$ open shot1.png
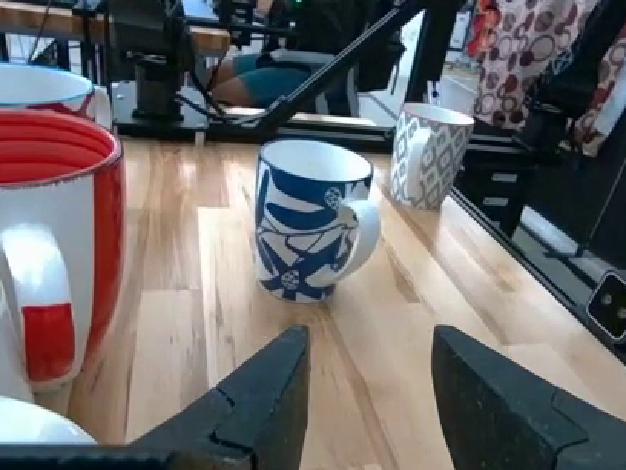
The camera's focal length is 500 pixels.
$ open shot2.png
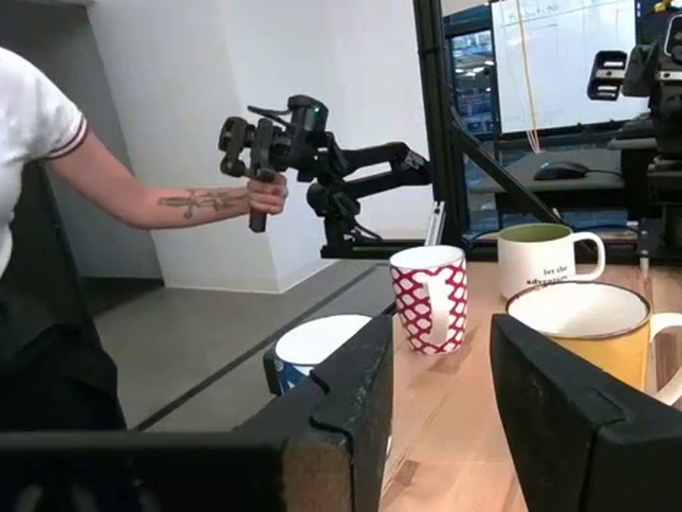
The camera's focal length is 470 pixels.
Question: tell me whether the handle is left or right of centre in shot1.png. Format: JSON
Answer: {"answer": "left"}

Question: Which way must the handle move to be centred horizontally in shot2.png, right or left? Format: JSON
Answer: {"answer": "left"}

